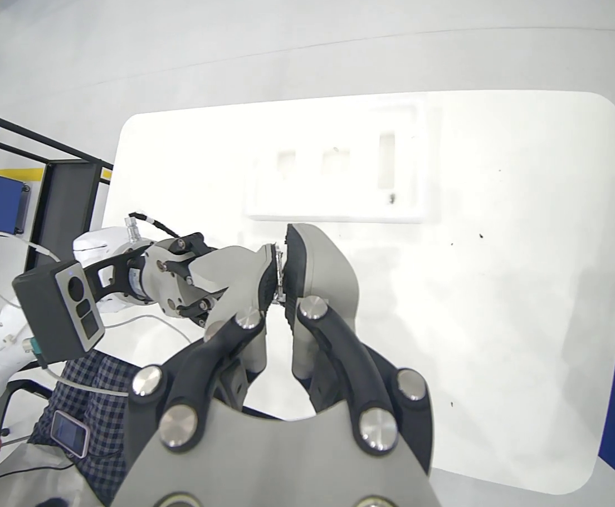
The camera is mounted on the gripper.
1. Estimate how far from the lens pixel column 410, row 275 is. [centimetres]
44.3 centimeters
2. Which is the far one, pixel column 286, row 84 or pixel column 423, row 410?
Pixel column 286, row 84
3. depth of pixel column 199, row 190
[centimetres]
56.1 centimeters
